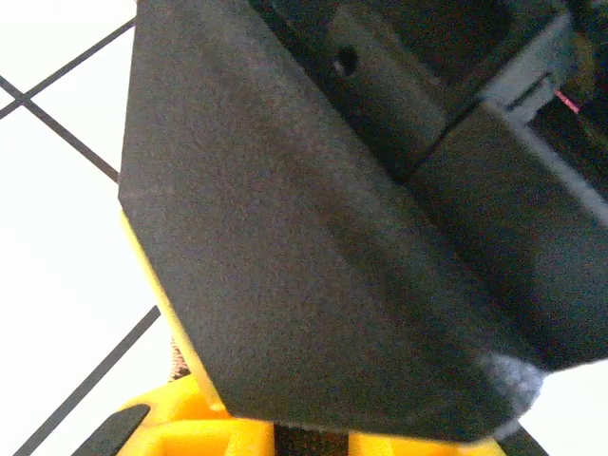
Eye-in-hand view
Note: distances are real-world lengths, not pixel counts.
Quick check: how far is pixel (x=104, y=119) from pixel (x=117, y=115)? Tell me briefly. Roughly 0.5 centimetres.
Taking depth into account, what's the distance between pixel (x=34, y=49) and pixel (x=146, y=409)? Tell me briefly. Roughly 16.5 centimetres.
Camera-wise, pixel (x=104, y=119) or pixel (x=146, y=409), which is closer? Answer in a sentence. The nearer one is pixel (x=146, y=409).
